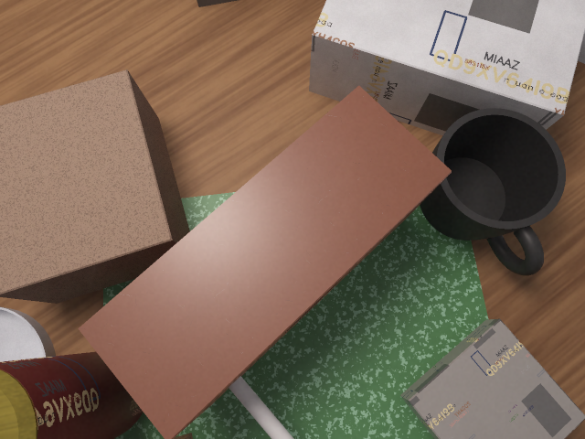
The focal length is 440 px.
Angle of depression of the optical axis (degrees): 76
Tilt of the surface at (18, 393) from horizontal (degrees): 45
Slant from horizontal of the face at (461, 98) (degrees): 90
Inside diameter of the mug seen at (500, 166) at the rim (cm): 6.6
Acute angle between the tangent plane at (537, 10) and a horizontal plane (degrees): 0
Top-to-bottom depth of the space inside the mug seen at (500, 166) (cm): 5.6
